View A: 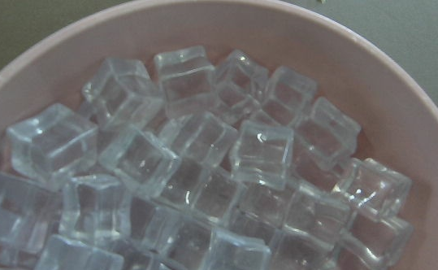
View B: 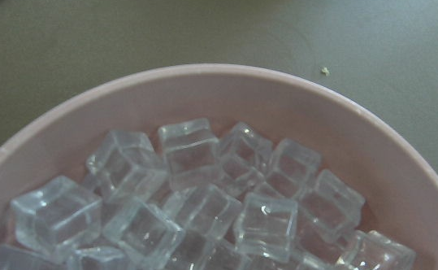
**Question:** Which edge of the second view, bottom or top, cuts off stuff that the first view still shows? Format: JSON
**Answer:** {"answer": "bottom"}

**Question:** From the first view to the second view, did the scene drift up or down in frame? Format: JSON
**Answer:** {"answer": "down"}

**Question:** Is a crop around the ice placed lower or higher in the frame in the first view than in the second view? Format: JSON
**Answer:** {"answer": "higher"}

